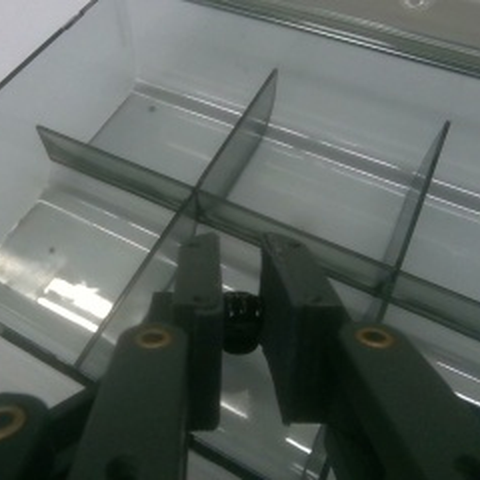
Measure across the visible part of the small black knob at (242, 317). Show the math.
Real size ≈ 1.3 cm
Endpoints: (241, 353), (243, 293)
Size in pixels = √((243 − 241)² + (353 − 293)²) = 60 px
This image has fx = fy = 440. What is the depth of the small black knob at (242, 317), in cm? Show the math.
Depth = focal length × real size ÷ size in pixels = 440 × 1.3 ÷ 60 = 9.5 cm
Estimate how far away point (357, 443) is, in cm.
6.2
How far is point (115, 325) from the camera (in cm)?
12.6
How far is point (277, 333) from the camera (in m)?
0.083
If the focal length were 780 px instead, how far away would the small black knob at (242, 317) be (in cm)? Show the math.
Depth = focal length × real size ÷ size in pixels = 780 × 1.3 ÷ 60 = 16.9 cm
